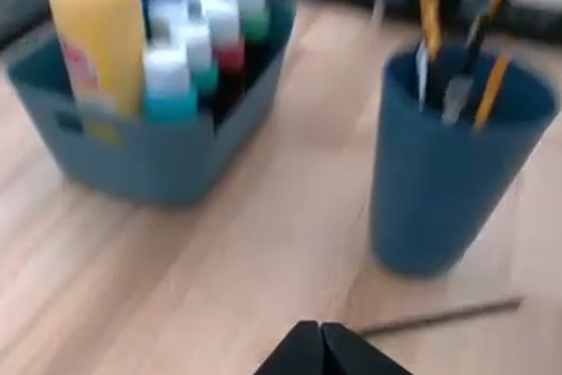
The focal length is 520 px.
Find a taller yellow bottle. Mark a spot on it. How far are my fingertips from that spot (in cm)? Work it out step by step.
Where the fingertips would meet: at (323, 350), depth ≈ 11.0 cm
Taller yellow bottle: at (94, 52), depth ≈ 28.8 cm
Ahead = object depth - fingertip depth = 28.8 - 11.0 = 17.8 cm
Right of the fingertips ≈ -11.0 cm
Down from the fingertips ≈ -13.4 cm
Total distance = √(ahead² + right² + down²) = √(17.8² + (-11.0)² + (-13.4)²) = 24.8 cm
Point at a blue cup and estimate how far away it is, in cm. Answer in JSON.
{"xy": [448, 166], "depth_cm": 25.3}
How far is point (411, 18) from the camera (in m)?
0.570
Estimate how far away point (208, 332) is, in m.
0.297
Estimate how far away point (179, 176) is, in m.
0.340
